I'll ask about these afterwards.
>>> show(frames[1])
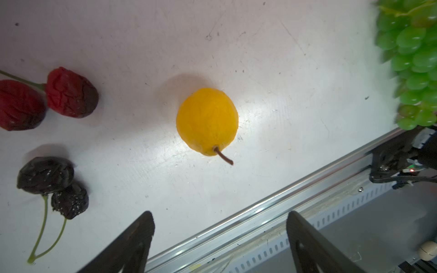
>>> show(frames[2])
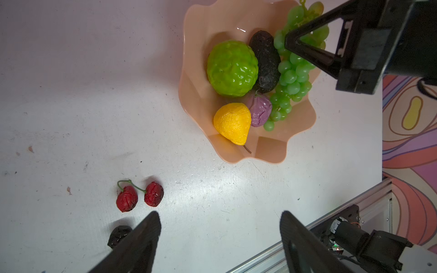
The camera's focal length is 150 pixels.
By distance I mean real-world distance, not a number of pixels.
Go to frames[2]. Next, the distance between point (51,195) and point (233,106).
26.4 centimetres
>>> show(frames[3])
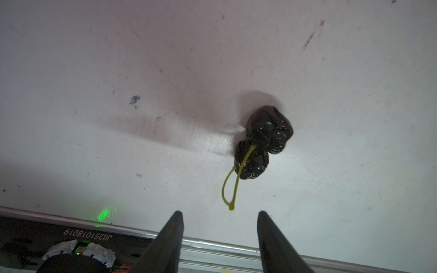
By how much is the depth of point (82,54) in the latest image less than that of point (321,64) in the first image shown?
7.6 centimetres
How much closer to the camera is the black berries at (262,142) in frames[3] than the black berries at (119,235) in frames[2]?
10.9 centimetres
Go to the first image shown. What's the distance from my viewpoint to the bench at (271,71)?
16.1 centimetres
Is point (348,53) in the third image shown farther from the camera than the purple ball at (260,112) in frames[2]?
no
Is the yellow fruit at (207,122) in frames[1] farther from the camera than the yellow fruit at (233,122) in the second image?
no
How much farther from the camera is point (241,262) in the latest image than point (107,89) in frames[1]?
8.5 centimetres
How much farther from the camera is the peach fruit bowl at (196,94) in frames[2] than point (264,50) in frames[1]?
7.1 centimetres
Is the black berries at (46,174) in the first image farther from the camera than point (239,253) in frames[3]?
no
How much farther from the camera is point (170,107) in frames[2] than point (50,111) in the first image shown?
12.2 centimetres
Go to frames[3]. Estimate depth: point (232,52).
10.2 centimetres
